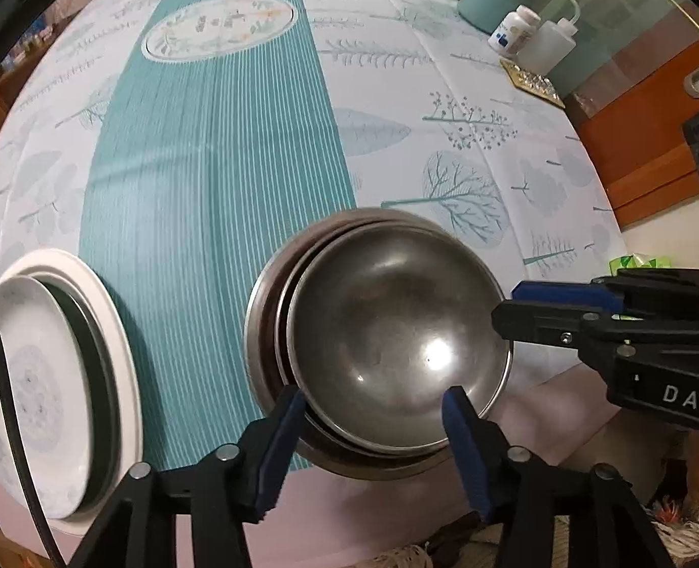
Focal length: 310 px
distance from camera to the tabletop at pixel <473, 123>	287 millimetres.
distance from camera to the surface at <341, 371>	143 millimetres.
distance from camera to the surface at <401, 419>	139 millimetres.
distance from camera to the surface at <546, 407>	224 millimetres.
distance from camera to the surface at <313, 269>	140 millimetres.
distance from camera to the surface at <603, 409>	238 millimetres.
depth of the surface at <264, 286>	152 millimetres.
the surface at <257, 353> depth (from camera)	142 millimetres.
